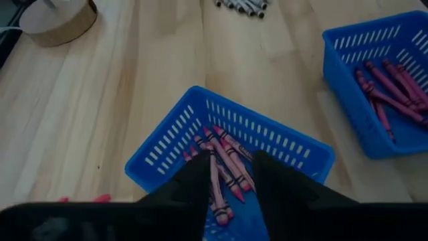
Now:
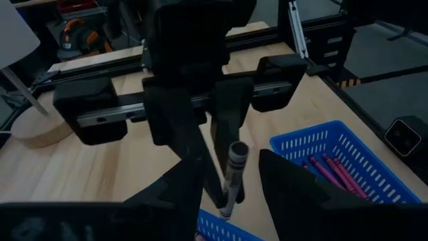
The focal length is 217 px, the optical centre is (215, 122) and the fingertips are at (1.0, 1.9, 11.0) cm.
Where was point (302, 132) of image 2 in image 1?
[366, 26]
